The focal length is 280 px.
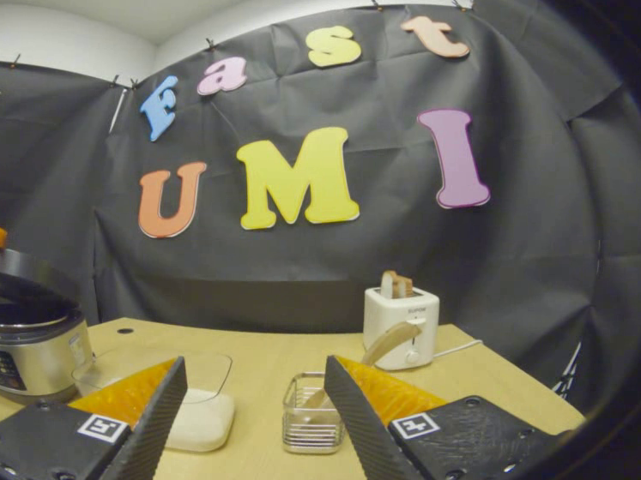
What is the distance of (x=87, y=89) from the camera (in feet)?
2.863

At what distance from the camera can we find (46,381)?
0.198m

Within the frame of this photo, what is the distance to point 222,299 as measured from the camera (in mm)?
847

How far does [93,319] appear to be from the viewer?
0.933 m

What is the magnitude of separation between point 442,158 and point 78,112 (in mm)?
1544

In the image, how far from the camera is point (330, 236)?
77.9 cm

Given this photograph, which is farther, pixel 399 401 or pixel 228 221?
pixel 228 221

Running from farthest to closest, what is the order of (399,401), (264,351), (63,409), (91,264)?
(91,264), (264,351), (399,401), (63,409)

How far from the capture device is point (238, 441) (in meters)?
0.266

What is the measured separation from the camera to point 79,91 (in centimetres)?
82.3

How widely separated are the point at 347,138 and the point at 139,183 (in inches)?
34.77

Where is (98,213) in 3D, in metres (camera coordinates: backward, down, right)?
(-1.008, -0.165, -1.015)

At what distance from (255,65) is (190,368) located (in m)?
1.170

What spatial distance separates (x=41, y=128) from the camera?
26.62 inches

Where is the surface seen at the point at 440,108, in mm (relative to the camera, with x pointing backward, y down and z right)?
(-700, -435, 381)

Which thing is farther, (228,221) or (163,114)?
(163,114)

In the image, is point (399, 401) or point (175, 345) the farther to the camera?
point (175, 345)

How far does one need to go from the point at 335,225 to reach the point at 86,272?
1.117 meters

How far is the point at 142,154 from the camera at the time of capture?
3.356 ft

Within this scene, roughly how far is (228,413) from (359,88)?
977mm

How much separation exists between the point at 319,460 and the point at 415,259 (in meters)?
0.594

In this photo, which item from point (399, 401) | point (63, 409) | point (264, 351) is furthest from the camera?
point (264, 351)

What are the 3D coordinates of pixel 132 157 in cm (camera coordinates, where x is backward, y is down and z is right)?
(-103.7, -46.2, -83.2)
